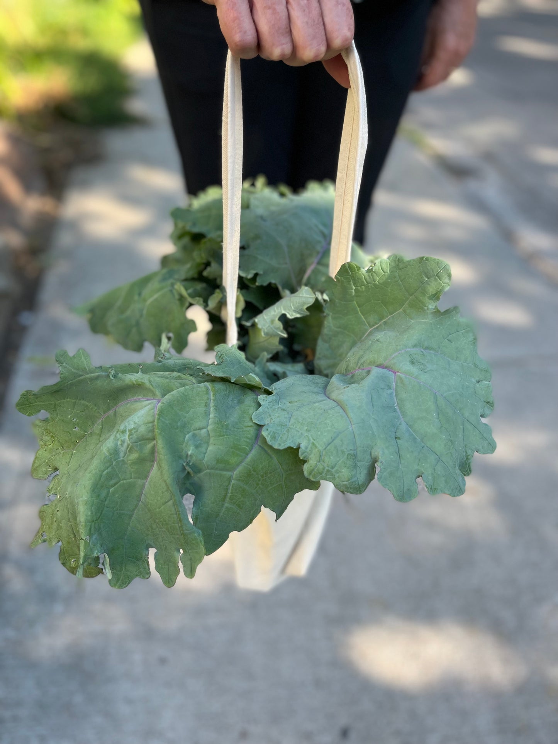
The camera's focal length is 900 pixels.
From the image, the width of the large green leaf at (152, 465) is estimated at 22.6 cm.
The tote bag handle at (343, 175) has a depth from the camera of 80.9 cm.
The camera sees the large green leaf at (152, 465) at a depth of 72.1 cm.
